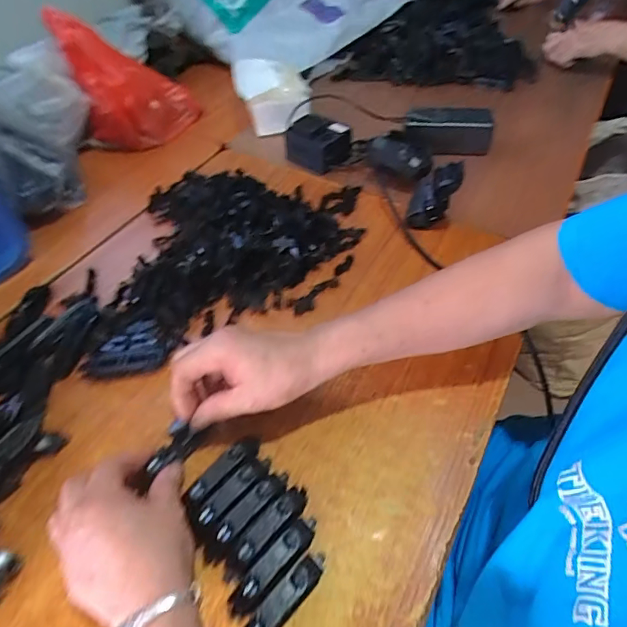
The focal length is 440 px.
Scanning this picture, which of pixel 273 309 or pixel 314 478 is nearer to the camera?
pixel 314 478

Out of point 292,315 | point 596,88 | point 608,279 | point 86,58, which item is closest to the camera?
point 608,279

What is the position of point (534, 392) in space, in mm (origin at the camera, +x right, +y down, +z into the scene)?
(534, 190, 1051)

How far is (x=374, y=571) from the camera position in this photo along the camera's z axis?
0.335 metres

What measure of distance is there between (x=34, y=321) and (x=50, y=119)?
1.128 ft

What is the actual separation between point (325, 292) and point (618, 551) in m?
0.337

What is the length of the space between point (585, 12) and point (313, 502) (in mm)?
1475

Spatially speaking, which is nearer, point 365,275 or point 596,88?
point 365,275

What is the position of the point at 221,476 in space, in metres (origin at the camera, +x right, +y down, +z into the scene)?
(-0.074, 0.131, 0.366)

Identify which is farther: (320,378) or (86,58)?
(86,58)

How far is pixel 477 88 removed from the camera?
2.569 feet

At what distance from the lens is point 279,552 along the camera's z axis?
1.086 ft

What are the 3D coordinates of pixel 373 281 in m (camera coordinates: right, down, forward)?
(0.071, -0.038, 0.513)

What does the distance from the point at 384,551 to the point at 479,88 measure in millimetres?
784

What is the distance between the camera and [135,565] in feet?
0.915

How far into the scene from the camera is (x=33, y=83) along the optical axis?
595 mm

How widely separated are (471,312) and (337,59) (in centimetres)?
72.3

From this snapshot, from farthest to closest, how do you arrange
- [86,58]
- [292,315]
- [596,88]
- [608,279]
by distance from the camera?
[596,88] > [86,58] > [292,315] > [608,279]

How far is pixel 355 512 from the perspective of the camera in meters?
0.360

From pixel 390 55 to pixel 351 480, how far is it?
81.0cm

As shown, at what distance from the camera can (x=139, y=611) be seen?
266 millimetres

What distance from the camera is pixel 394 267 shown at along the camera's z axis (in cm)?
53.0

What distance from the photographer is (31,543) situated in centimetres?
35.5
